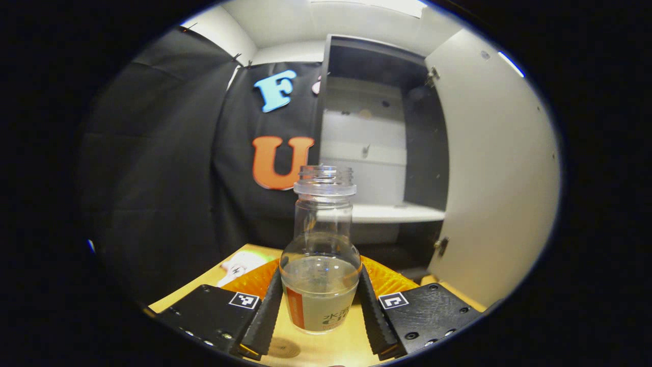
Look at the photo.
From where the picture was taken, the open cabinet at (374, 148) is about 56.5 centimeters away.
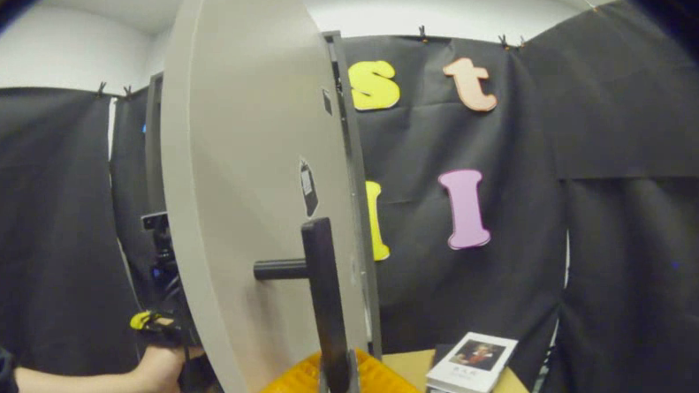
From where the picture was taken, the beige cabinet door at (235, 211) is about 12.2 centimeters away.
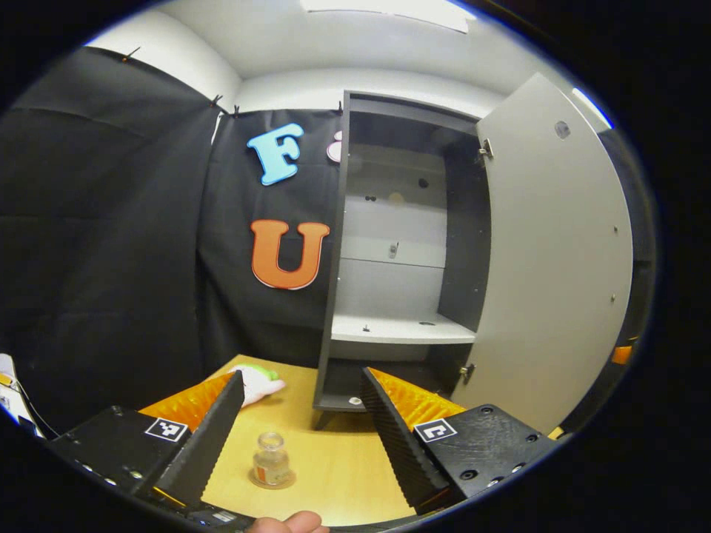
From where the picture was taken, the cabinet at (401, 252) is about 68.9 centimeters away.
